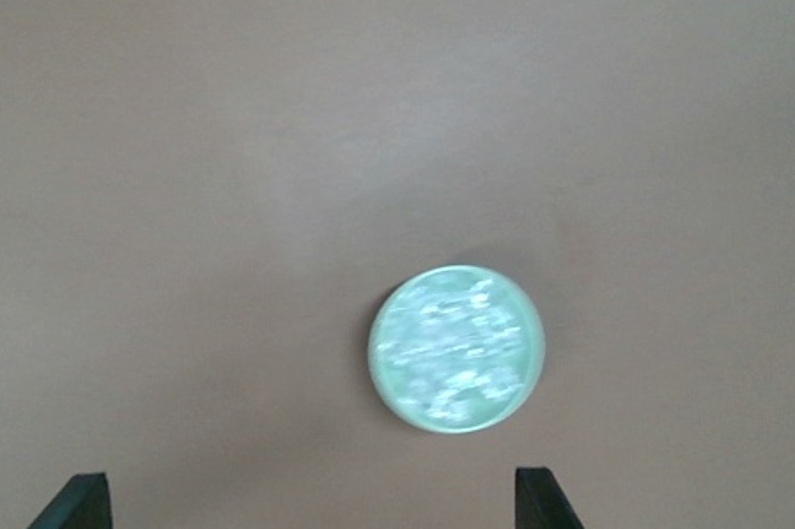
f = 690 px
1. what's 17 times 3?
51
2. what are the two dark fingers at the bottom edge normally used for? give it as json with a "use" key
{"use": "gripping and picking up objects"}
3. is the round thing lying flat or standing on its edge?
lying flat
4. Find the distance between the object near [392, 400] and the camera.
Approximately 549 mm.
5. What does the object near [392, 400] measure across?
Approximately 143 mm.
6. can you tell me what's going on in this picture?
there's a single round, mint-green object with a shiny, pearly face resting on a plain greyish-brown surface. the tips of two dark gripper fingers poke in at the bottom of the view. the picture is a bit blurry and nothing else is around.
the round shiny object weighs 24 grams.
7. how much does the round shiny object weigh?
24 grams
